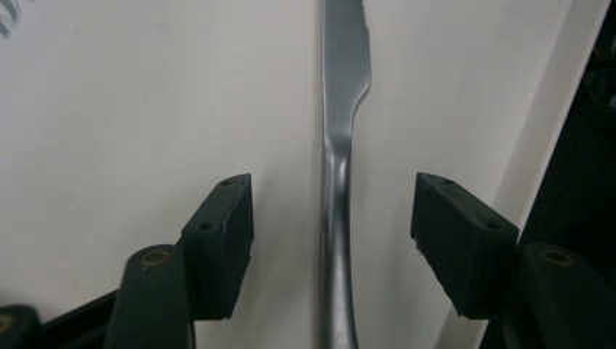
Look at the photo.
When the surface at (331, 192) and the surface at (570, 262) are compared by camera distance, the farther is the surface at (331, 192).
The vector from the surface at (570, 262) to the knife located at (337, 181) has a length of 8.0 cm.
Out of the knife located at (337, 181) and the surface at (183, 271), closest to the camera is the surface at (183, 271).
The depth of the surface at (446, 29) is 14.5 cm.
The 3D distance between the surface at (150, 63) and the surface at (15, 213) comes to 7.0 cm.
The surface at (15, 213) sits 10.8 cm from the camera.
